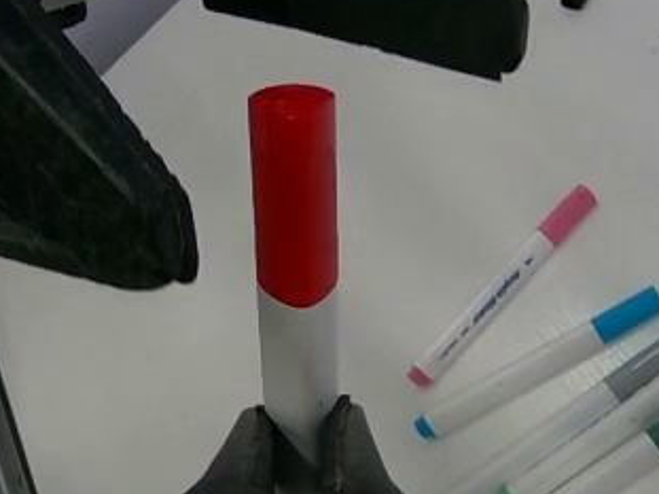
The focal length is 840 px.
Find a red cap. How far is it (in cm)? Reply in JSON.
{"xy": [293, 119], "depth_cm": 11.1}
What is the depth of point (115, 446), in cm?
48.3
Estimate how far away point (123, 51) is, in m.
0.662
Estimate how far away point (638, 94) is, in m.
0.401
